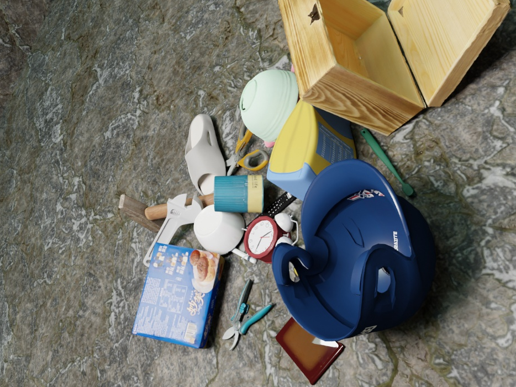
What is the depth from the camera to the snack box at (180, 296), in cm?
111.5
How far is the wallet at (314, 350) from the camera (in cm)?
92.8
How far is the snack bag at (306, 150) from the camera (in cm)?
98.0
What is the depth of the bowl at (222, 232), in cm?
115.1
